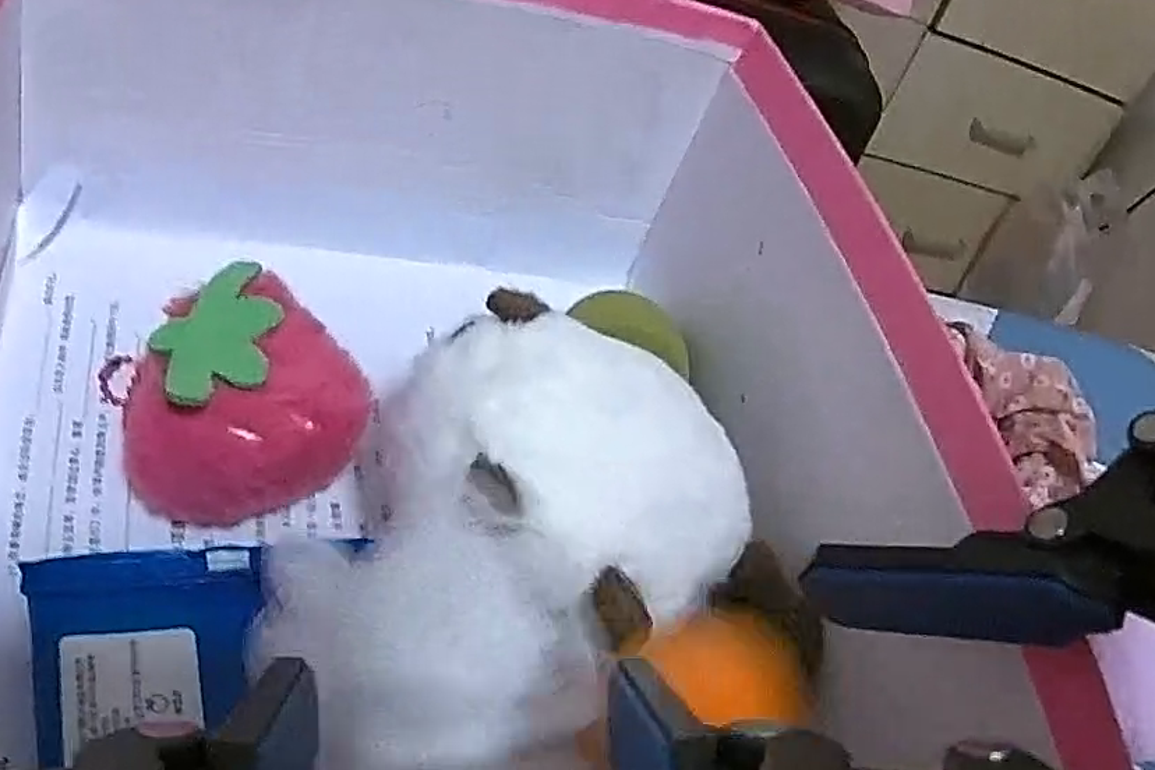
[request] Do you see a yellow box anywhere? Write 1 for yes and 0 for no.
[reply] 0
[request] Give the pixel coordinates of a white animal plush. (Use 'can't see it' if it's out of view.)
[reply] 582,445
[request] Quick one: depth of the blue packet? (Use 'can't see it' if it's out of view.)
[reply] 21.2 centimeters
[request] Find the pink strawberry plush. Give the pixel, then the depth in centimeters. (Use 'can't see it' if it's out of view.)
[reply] 247,403, 23.2 centimeters
